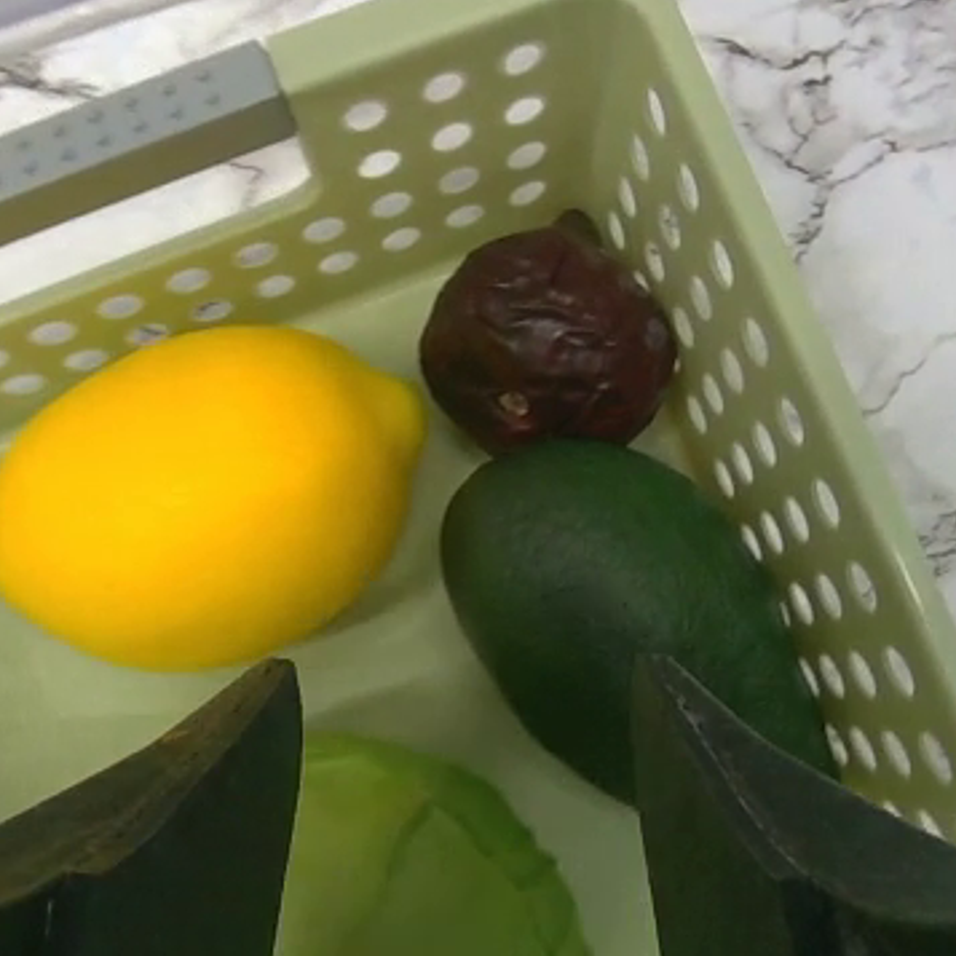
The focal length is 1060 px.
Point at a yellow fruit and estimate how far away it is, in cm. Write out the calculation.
Position in the image: (204, 499)
Edge pixels: (117, 663), (285, 327)
Apparent size = sqrt((285 - 117)^2 + (663 - 327)^2) = 376 px
Real size: about 7.0 cm
Distance from the camera = focal length * real size / apparent size = 1060 * 7.0 / 376 = 19.7 cm
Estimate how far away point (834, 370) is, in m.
0.17
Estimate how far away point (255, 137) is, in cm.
17.6
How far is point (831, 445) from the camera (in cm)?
16.5
